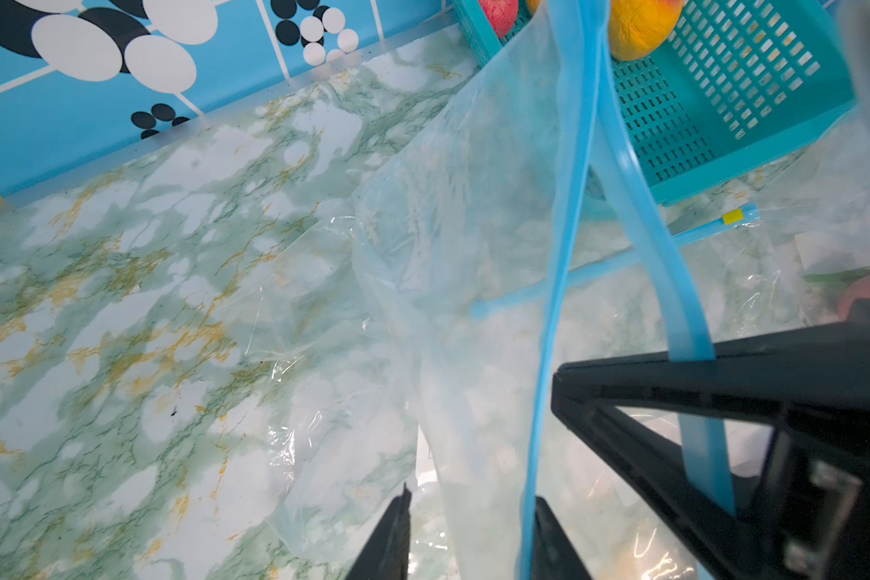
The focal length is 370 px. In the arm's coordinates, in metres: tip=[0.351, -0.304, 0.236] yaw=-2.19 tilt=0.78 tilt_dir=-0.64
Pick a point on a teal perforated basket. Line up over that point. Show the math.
Teal perforated basket: pixel (741, 90)
Going straight down, the gripper lands at: (455, 459)
Error right in the image ≈ 0.275 m
Error up in the image ≈ 0.313 m
Image right, in the arm's axes = (cos(yaw), sin(yaw)) = (cos(-2.19), sin(-2.19)) = (-0.580, -0.814)
Image up, in the arm's axes = (-sin(yaw), cos(yaw)) = (0.814, -0.580)
Move = error right × image right + error up × image up = 0.275 × (-0.580, -0.814) + 0.313 × (0.814, -0.580) = (0.095, -0.405) m
Goal = tip + move = (0.351, -0.304) + (0.095, -0.405) = (0.446, -0.709) m
Length of the move = √(0.095² + (-0.405)²) = 0.416 m
Lined up before moving (within 0.02 m)? 0.416 ≥ 0.02, so no
